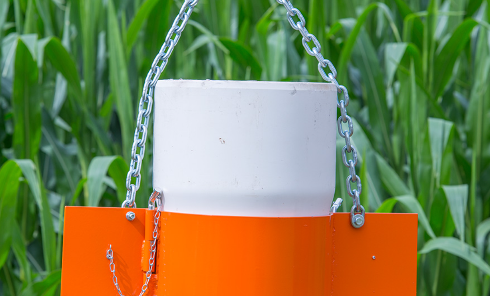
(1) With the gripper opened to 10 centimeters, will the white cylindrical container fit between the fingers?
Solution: No
